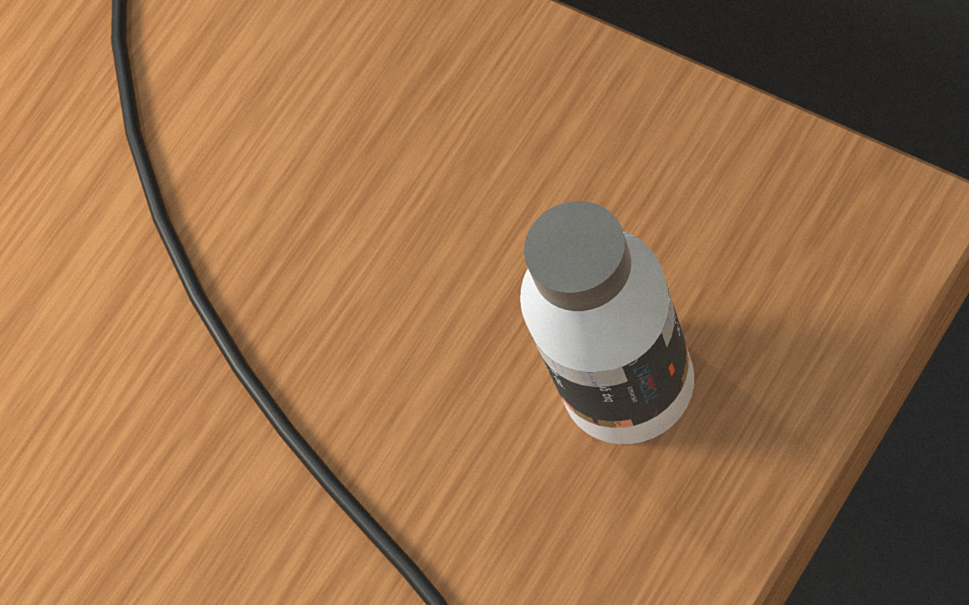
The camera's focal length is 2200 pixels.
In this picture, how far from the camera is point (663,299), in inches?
The distance from the camera to point (663,299) is 26.2 in.
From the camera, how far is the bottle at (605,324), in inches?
From the lens, the bottle at (605,324) is about 25.8 in away.
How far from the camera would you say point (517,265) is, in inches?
From the lens, point (517,265) is about 30.0 in away.
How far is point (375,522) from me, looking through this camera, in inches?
The range from the camera to point (375,522) is 28.7 in.
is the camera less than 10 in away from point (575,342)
no
